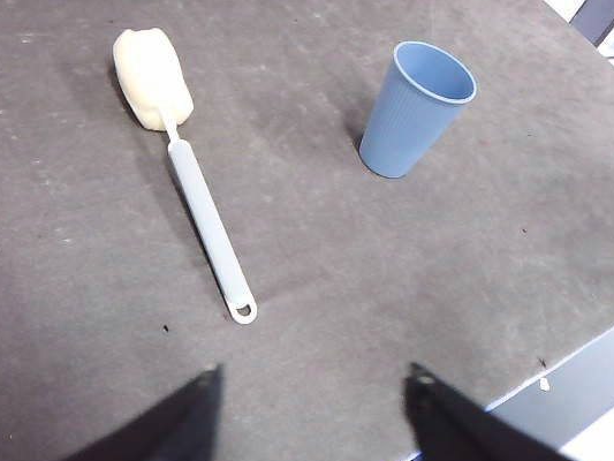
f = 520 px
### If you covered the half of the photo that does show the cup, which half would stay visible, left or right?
Left.

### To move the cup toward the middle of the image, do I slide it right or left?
Left.

